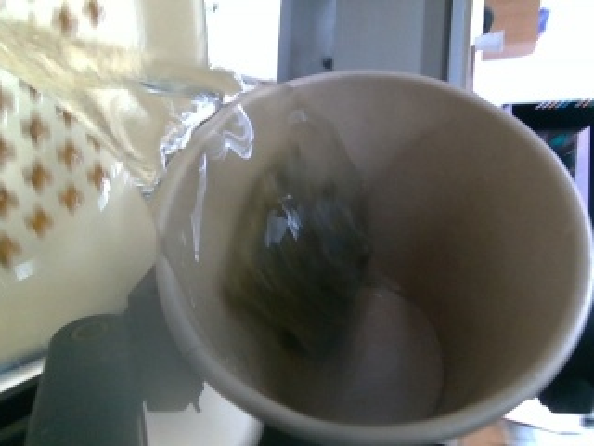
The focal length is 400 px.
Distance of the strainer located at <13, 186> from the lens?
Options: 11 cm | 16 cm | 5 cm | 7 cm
11 cm
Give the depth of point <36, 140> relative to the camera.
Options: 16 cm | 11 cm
11 cm
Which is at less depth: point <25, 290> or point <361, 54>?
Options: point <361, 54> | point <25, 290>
point <25, 290>
